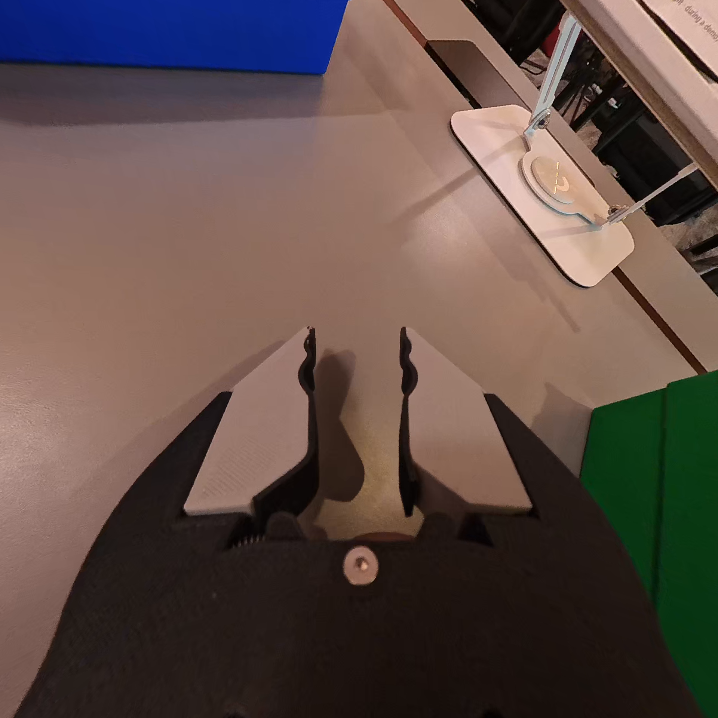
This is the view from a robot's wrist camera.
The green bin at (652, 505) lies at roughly 6.2 in from the camera.
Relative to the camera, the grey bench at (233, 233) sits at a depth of 7.1 in.
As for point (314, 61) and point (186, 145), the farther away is point (314, 61).
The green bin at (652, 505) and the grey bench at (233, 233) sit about 10.8 in from each other.
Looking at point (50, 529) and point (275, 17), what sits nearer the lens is point (50, 529).
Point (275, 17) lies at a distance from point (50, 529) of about 12.4 in.
